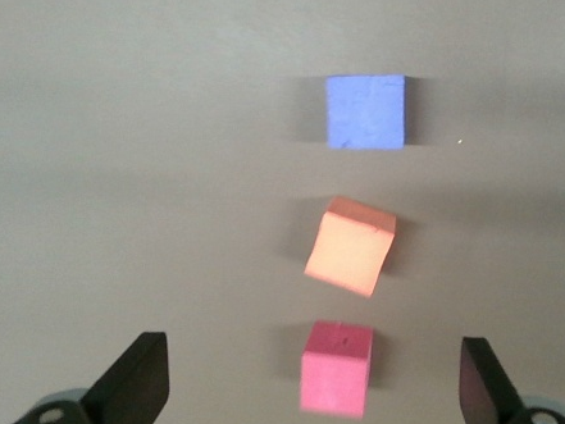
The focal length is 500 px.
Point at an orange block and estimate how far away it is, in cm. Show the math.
Position in the image: (358, 232)
Edges: (318, 233), (385, 257)
Size in pixels = √((385 - 318)² + (257 - 233)²) = 71 px
Actual size ≈ 6.1 cm
Distance from the camera = focal length · actual size / size in pixels = 500 · 6.1 / 71 = 43.0 cm
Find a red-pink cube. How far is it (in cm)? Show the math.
Position in the image: (337, 347)
Edges: (330, 413), (340, 322)
Size in pixels = √((340 - 330)² + (413 - 322)²) = 92 px
Actual size ≈ 8.5 cm
Distance from the camera = focal length · actual size / size in pixels = 500 · 8.5 / 92 = 46.2 cm
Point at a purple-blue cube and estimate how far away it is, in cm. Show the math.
Position in the image: (365, 104)
Edges: (328, 112), (404, 112)
Size in pixels = 404 - 328 = 76 px
Actual size ≈ 6.0 cm
Distance from the camera = focal length · actual size / size in pixels = 500 · 6.0 / 76 = 39.5 cm
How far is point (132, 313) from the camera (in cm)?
53.3
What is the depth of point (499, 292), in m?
0.476
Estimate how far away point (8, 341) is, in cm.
56.1
